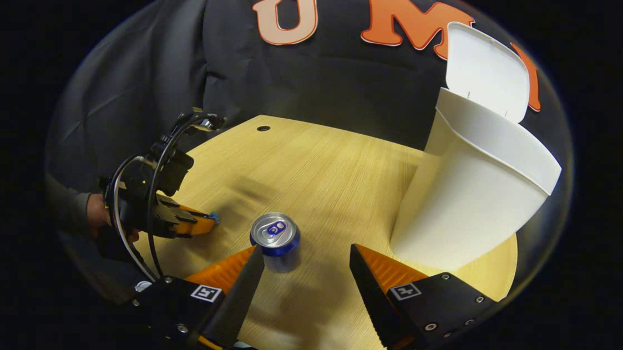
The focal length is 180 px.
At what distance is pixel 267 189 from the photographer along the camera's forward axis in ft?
1.206

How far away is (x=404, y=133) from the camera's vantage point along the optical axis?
1.667ft

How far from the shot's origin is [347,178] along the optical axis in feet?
1.309

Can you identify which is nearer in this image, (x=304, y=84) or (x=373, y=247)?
(x=373, y=247)

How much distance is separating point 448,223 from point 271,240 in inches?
8.00

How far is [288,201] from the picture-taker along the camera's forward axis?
34.0 centimetres

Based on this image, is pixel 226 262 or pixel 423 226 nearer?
pixel 226 262

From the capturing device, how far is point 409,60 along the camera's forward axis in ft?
1.061

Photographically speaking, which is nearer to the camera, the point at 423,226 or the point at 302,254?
the point at 423,226

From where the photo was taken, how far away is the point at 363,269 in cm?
10.4

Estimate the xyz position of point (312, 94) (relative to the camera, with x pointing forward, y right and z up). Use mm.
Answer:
(581, 4, 330)

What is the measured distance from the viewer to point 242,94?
657 mm

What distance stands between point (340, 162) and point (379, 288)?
1.290 feet

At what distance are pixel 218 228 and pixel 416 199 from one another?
0.324 meters

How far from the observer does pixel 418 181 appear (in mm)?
240

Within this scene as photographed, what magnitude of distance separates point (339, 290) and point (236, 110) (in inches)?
31.61

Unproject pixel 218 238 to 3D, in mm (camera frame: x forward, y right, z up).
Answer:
(258, -159, -124)

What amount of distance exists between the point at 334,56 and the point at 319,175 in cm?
41.3

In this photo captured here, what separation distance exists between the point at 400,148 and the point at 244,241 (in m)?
0.518

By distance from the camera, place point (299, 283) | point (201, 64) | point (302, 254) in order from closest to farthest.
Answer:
point (299, 283) < point (302, 254) < point (201, 64)

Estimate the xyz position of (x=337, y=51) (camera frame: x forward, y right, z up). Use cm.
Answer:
(40.5, 8.1, 41.7)

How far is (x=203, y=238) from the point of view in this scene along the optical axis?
9.93 inches

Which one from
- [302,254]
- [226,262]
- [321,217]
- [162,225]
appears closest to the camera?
[226,262]
